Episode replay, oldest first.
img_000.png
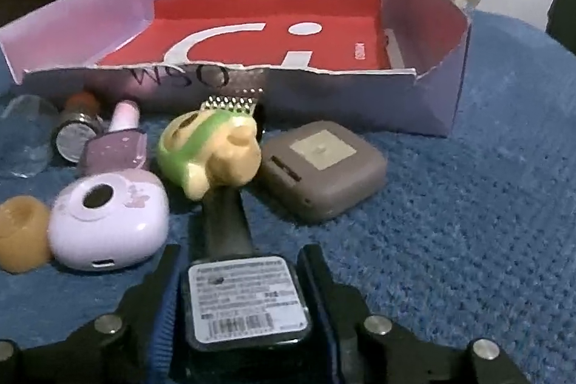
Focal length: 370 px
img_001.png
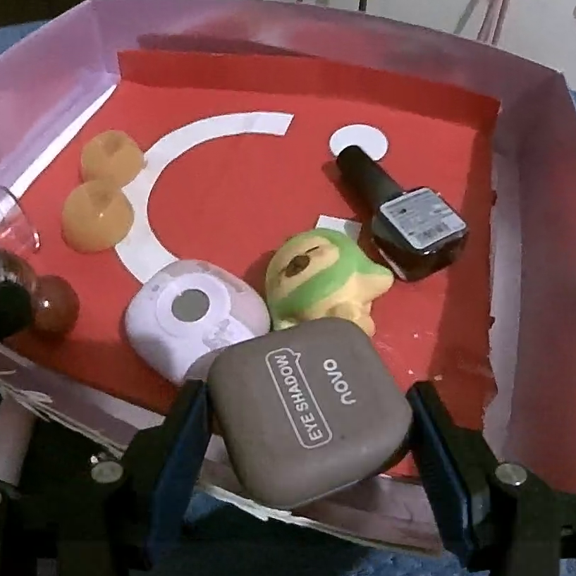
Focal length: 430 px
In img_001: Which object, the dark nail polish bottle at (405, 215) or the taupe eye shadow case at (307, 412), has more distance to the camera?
The dark nail polish bottle, I'd say.
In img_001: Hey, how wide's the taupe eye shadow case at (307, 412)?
Somewhere near 1.8 inches.
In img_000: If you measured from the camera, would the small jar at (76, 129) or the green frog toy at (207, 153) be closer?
The green frog toy, it seems.
